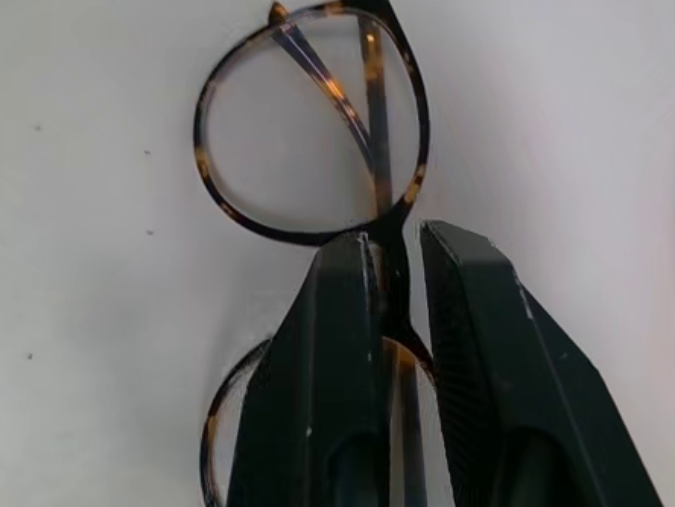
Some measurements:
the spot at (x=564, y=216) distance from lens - 16 cm.
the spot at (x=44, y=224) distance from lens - 11 cm.
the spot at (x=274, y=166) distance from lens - 13 cm.
